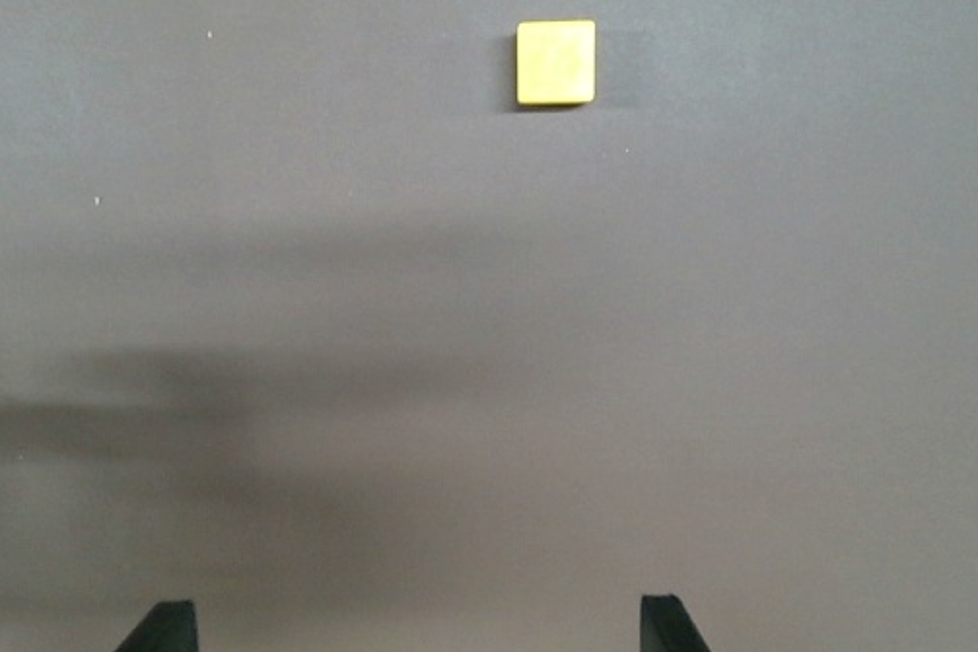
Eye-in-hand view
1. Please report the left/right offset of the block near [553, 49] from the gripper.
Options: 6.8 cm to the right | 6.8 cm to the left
6.8 cm to the right
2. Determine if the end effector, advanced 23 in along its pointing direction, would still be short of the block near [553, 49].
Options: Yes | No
No
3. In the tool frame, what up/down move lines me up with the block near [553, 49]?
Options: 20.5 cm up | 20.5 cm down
20.5 cm up
